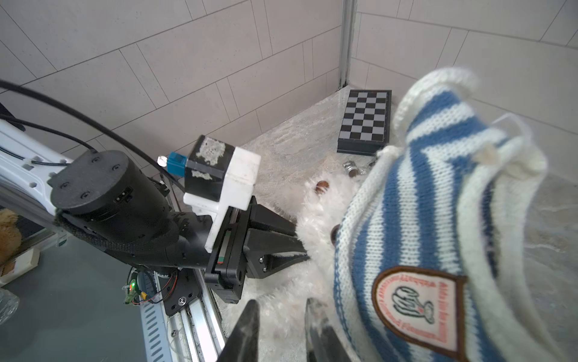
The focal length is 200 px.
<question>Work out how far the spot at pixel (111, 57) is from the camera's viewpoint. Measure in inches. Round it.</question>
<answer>18</answer>
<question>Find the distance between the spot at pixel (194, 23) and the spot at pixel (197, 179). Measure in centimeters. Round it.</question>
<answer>54</answer>
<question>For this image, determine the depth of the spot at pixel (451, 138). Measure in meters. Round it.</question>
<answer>0.09</answer>
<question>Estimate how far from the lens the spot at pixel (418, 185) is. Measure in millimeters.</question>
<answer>99</answer>
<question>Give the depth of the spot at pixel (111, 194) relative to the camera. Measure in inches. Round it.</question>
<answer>6</answer>
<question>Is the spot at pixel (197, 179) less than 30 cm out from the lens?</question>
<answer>Yes.</answer>
